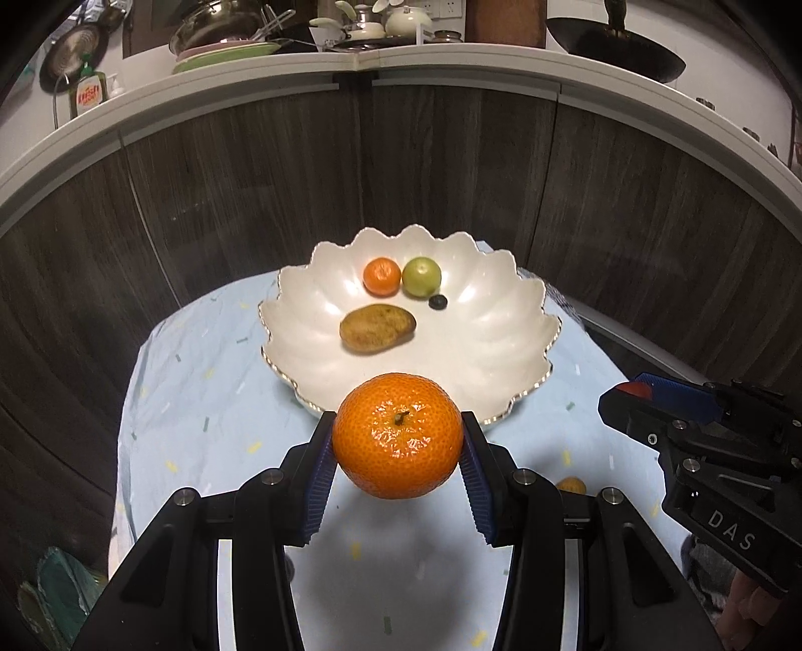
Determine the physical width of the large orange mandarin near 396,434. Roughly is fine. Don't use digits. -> forty-four millimetres
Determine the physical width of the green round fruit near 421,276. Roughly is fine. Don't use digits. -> forty-six millimetres
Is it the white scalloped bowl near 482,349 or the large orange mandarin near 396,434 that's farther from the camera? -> the white scalloped bowl
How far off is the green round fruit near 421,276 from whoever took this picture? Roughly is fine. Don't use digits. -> three hundred forty-nine millimetres
